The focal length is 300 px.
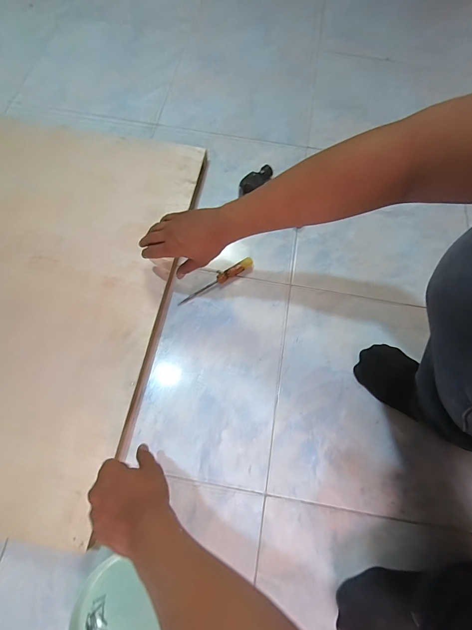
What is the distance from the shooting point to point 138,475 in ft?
1.230

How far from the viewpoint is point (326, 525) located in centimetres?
49.4

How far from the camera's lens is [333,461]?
1.703 ft

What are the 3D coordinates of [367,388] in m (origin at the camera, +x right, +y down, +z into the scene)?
(0.247, 0.137, 0.565)

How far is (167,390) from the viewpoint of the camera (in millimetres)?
555

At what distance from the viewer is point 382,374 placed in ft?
1.809

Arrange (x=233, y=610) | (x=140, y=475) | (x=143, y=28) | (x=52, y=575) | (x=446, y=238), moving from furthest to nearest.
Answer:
(x=143, y=28)
(x=446, y=238)
(x=52, y=575)
(x=140, y=475)
(x=233, y=610)

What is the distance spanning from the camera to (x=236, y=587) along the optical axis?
9.57 inches

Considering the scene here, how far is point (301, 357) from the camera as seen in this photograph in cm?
58.5

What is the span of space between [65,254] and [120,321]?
0.613ft

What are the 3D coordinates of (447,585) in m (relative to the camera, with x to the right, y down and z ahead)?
(0.304, 0.388, 0.431)

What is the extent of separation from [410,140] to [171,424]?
1.709 ft

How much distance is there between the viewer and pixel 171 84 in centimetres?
81.5

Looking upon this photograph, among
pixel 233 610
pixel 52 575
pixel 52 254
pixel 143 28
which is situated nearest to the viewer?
pixel 233 610

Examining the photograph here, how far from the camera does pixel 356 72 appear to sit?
85.9cm

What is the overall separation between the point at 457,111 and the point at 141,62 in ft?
3.106

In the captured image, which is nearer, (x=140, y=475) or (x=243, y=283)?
(x=140, y=475)

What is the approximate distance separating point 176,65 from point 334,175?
821 millimetres

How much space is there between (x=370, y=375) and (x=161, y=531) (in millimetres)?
428

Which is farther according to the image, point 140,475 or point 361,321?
point 361,321

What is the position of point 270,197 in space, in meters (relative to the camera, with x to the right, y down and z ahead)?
(0.043, -0.148, 0.381)

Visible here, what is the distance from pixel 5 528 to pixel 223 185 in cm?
74.4

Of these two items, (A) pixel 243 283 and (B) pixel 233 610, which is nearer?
(B) pixel 233 610
